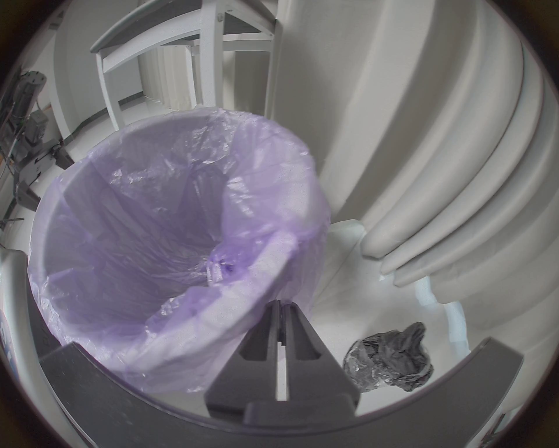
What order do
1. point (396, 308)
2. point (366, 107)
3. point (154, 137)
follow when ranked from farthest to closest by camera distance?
point (396, 308) → point (366, 107) → point (154, 137)

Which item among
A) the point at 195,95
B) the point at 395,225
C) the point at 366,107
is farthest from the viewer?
the point at 195,95

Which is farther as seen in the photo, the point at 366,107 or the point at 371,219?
the point at 371,219

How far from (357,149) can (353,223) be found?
20.9 centimetres

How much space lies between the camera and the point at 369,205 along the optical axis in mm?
313

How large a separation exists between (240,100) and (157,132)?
21.05 inches

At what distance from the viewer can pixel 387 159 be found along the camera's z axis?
0.677 ft

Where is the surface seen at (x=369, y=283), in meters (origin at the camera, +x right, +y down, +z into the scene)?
(0.202, 0.130, 0.294)

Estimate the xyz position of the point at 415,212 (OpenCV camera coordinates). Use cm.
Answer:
(21.1, -1.9, 18.3)

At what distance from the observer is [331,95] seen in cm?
23.0

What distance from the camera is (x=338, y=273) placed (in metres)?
0.300

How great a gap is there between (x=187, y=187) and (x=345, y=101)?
322 millimetres

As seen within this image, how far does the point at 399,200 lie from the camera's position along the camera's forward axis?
0.221 metres

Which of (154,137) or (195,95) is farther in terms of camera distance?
(195,95)

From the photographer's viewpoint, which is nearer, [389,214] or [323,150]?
[389,214]

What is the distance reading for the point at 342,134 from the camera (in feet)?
0.860

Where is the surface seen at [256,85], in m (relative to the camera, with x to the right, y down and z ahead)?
(-0.084, -0.518, 0.438)

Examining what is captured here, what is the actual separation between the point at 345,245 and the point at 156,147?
1.274 ft

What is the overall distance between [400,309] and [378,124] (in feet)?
1.240

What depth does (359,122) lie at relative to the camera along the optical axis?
0.200 meters

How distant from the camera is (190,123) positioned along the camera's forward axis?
133mm

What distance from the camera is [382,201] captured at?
0.946ft

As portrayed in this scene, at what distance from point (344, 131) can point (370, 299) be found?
0.348m
